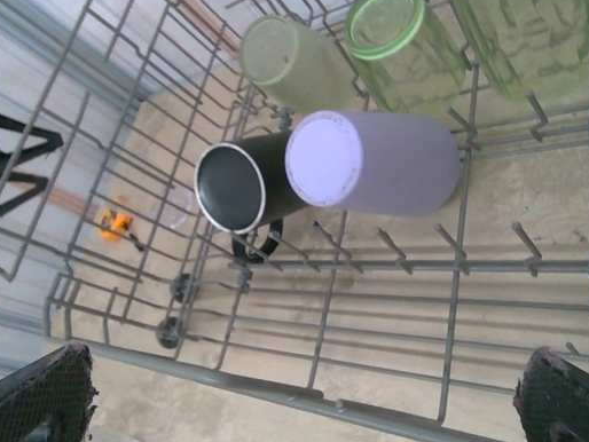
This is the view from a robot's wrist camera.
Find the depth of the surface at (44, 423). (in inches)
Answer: Approximately 3.2 inches.
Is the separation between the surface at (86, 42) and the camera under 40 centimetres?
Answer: No.
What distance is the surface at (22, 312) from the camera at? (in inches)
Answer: Approximately 30.4 inches.
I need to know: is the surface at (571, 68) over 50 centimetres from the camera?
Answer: No.
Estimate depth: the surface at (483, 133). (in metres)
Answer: Approximately 0.390 metres.
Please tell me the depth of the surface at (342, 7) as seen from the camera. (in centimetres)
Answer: Approximately 55.4 centimetres.
